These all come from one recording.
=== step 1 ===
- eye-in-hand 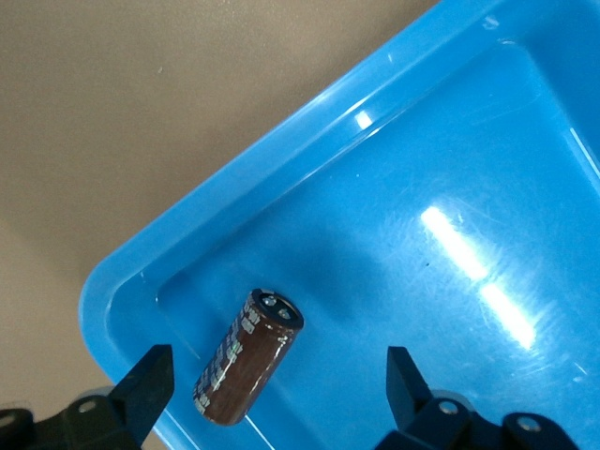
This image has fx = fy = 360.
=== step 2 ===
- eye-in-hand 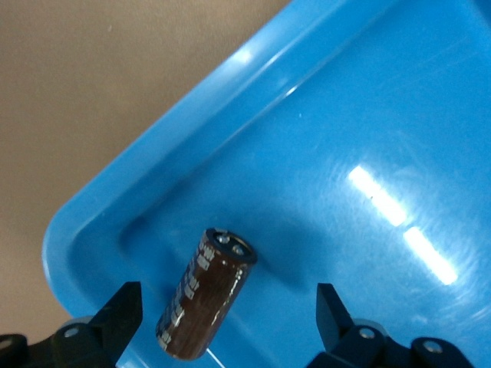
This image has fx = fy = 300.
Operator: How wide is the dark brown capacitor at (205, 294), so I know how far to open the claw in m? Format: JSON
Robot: {"value_m": 0.027}
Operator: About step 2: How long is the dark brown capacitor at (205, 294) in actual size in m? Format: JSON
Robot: {"value_m": 0.066}
